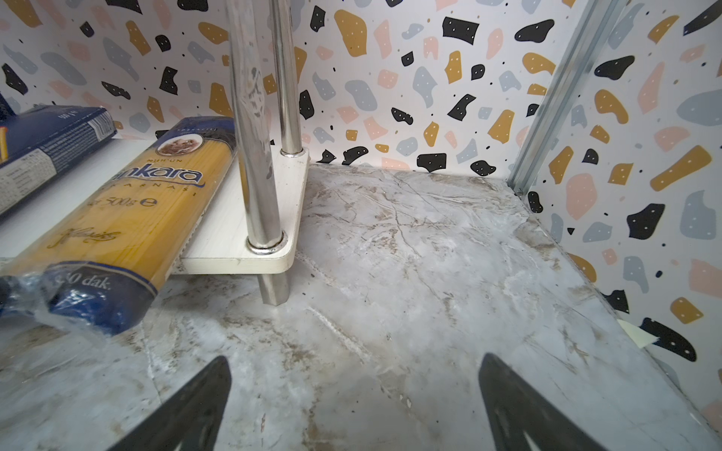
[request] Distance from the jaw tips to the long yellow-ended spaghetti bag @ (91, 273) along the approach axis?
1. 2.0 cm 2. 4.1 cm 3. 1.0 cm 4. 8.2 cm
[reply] 2
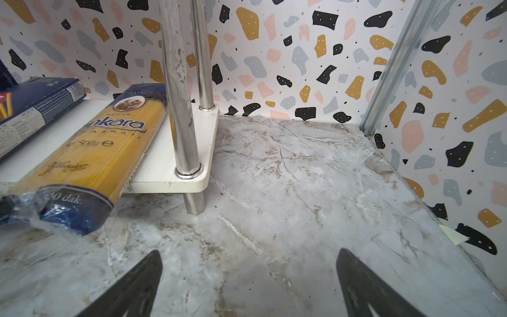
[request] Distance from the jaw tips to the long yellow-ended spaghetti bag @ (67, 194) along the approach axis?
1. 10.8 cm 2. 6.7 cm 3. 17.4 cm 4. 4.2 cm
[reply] 4
